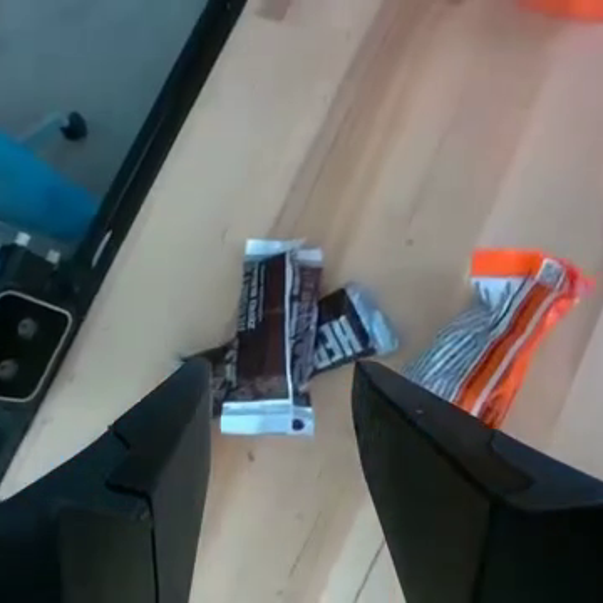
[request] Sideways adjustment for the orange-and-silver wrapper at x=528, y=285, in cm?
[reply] Right by 8.2 cm.
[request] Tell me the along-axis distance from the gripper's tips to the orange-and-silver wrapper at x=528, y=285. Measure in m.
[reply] Approximately 0.073 m.
